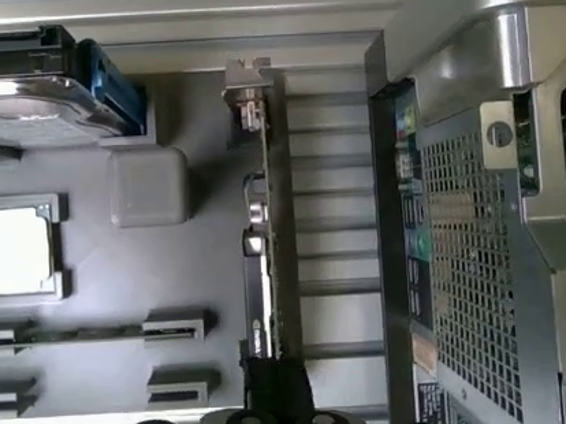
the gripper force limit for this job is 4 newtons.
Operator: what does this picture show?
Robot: a close view of computer parts in a gray organizer tray next to a metal case with a mesh panel.
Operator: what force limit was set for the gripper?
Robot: 4 newtons
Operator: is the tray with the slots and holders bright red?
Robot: no, the tray is gray.
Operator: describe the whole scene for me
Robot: a gray tray with molded holders and a row of slots sits beside a metal case with a perforated panel. a thin card with a metal bracket is seen edge-on in the middle, reaching up from the dark gripper at the bottom. other parts rest in the tray on the left, including one that looks like a hard drive.
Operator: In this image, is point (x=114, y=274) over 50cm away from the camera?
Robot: Nope
